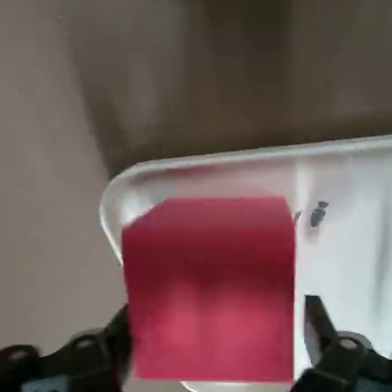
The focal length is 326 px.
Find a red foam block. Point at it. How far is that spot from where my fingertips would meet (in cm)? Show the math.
Where the fingertips would meet: at (227, 305), depth ~ 15.6 cm
Red foam block: at (210, 284), depth ~ 11.0 cm
Forward = object depth - fingertip depth = 11.0 - 15.6 = -4.6 cm
Right of the fingertips ~ -0.3 cm
Down from the fingertips ~ -2.2 cm
Total distance = sqrt(forward**2 + right**2 + down**2) = sqrt((-4.6)**2 + (-0.3)**2 + (-2.2)**2) = 5.1 cm
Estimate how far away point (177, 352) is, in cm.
12.0
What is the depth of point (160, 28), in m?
0.125
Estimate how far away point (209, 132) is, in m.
0.147
